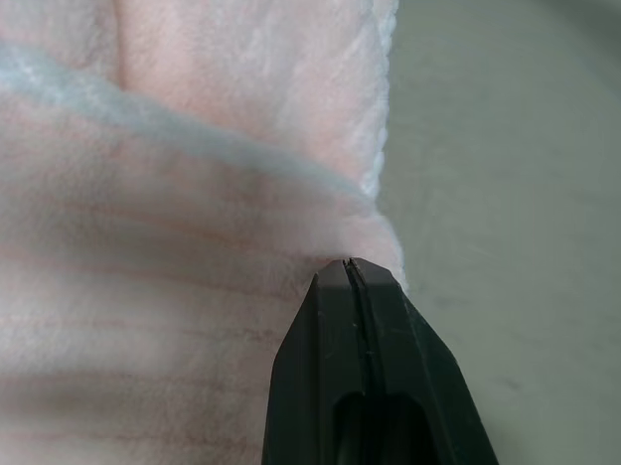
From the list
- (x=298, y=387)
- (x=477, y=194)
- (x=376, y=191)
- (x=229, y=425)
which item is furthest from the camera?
(x=477, y=194)

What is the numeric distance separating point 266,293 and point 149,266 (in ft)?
0.09

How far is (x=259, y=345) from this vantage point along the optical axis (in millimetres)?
89

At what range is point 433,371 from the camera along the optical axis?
6.4cm

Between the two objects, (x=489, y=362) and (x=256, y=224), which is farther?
(x=489, y=362)

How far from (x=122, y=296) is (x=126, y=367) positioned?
0.01m

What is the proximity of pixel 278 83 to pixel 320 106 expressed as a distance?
0.01m

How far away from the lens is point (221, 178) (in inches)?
3.66

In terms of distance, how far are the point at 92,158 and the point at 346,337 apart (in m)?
0.06

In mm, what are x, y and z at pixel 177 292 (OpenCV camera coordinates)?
(-30, 14, 88)

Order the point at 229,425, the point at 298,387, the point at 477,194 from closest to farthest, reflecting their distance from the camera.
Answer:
1. the point at 298,387
2. the point at 229,425
3. the point at 477,194

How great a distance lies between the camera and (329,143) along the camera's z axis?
0.11 m

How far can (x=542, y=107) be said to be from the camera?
8.60 inches

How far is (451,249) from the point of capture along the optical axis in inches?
5.84

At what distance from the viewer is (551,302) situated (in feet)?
0.48

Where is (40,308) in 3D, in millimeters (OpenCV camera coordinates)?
(-56, 16, 79)

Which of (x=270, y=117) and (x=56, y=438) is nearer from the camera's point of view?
(x=56, y=438)

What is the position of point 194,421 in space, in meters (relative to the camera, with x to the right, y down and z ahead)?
(-0.025, 0.040, 0.082)

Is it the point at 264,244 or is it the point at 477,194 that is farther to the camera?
the point at 477,194

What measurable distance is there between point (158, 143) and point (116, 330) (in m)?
0.04

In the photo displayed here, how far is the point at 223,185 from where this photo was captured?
0.305 ft

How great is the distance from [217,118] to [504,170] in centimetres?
14.2

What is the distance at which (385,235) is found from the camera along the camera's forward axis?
10.8 cm
